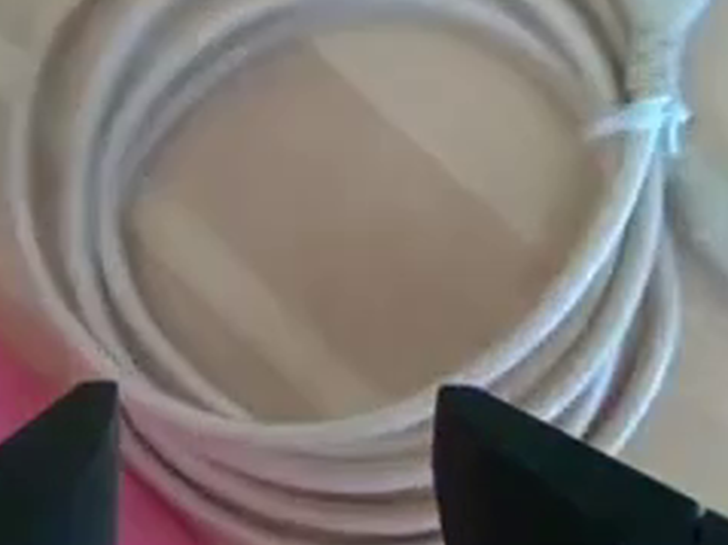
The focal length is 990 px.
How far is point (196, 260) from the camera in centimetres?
23.6

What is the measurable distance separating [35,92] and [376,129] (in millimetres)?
83

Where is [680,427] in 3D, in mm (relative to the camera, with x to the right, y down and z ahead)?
(69, 35, 236)

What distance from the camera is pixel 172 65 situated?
23.2 cm

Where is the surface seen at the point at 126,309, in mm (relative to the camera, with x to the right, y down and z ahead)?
(-58, 9, 234)

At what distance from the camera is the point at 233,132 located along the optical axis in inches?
9.25

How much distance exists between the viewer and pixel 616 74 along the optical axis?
0.233m

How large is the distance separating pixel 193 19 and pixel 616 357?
0.125 metres

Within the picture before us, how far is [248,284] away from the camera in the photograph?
0.774 ft

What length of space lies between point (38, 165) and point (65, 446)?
0.546 feet

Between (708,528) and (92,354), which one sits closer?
(708,528)

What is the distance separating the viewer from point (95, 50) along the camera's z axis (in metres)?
0.235

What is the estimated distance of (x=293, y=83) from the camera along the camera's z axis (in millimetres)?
235

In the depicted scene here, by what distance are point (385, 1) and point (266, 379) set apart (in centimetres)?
9.3

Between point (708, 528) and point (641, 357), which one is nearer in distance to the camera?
point (708, 528)

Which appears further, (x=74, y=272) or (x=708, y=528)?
(x=74, y=272)

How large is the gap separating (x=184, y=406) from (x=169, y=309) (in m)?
0.026

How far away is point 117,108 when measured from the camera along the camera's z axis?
0.770 ft

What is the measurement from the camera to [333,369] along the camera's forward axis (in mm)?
236

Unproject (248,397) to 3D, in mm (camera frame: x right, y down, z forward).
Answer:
(-28, 30, 237)

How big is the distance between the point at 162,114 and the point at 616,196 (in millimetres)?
104
